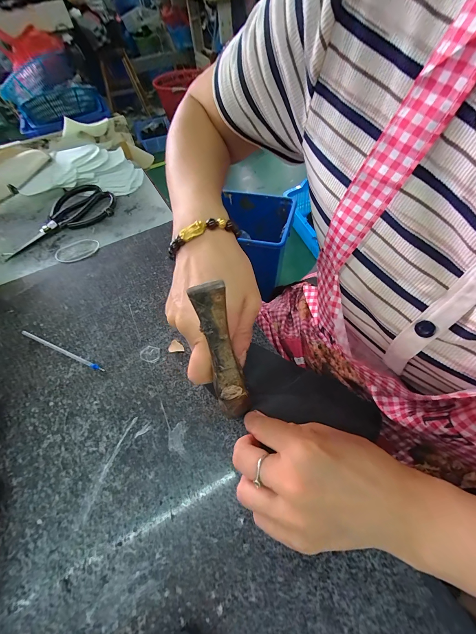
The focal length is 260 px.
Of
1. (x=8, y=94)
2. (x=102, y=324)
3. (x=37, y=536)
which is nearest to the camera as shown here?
(x=37, y=536)

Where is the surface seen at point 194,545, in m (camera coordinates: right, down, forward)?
(-0.033, 0.175, 0.195)

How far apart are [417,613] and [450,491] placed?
0.290 feet

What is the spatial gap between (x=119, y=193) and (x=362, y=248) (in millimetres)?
447

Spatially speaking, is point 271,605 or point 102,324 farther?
point 102,324

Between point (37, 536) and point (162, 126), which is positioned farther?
point (162, 126)

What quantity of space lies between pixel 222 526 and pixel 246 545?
22 millimetres

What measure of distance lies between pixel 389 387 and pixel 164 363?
22.9 centimetres

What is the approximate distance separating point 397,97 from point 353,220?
71mm

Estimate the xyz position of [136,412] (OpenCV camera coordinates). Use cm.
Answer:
(-10.0, 9.4, 25.3)

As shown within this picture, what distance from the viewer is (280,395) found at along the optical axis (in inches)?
9.92

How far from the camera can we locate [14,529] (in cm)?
20.6

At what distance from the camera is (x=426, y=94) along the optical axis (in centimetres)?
14.1

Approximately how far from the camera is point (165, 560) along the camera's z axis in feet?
0.63

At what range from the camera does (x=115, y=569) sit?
0.19 metres

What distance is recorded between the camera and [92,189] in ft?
1.54

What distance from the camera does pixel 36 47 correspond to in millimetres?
1457

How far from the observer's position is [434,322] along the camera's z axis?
18.0 cm

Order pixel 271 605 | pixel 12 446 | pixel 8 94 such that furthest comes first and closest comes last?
pixel 8 94 > pixel 12 446 > pixel 271 605

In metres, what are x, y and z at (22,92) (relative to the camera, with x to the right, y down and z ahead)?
(-1.381, -1.441, 1.645)

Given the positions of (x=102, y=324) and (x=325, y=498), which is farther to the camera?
(x=102, y=324)

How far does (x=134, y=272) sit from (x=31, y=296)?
0.14m

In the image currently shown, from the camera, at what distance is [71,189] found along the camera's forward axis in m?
0.46
